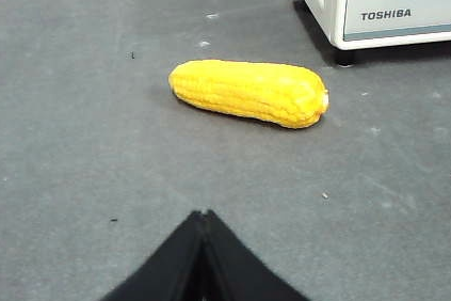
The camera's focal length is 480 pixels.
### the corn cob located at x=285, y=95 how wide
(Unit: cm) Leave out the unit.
4.1

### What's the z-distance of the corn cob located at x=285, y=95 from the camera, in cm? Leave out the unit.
34.4

